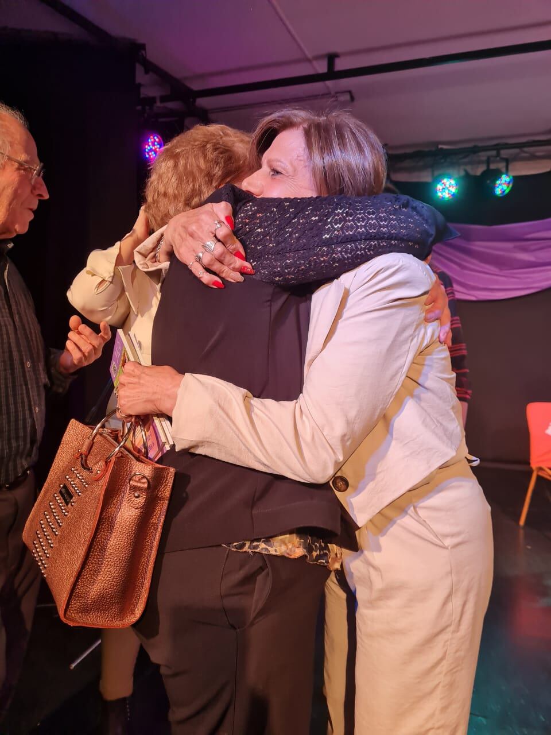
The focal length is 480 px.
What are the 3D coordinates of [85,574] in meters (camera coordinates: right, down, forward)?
(-0.32, 0.35, 0.80)

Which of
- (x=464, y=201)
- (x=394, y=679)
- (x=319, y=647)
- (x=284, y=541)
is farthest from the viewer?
(x=464, y=201)

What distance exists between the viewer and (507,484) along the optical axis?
4898 millimetres

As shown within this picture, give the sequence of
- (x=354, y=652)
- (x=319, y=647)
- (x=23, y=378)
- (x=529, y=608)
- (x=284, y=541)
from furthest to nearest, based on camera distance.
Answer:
(x=529, y=608) > (x=319, y=647) > (x=23, y=378) > (x=354, y=652) > (x=284, y=541)

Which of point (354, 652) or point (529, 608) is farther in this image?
point (529, 608)

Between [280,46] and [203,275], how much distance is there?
3.36m

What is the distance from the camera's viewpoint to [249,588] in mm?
818

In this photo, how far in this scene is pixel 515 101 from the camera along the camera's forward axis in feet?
13.7

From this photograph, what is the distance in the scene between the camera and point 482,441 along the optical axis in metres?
5.68

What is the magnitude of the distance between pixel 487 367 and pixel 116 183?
452cm

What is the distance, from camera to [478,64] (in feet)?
11.5

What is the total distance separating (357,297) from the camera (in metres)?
0.84

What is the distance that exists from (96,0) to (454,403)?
3193 millimetres

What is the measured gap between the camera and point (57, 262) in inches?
113

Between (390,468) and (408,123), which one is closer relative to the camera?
(390,468)

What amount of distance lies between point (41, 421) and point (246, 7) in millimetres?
2824

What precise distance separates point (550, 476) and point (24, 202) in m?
3.78

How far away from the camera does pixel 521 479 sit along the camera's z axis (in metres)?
5.08

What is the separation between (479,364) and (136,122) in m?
4.49

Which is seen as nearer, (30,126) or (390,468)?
(390,468)

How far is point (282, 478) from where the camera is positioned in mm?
841

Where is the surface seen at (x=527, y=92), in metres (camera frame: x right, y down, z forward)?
(2.10, -2.29, 3.98)

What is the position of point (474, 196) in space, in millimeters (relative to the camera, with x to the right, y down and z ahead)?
(2312, -1985, 5562)
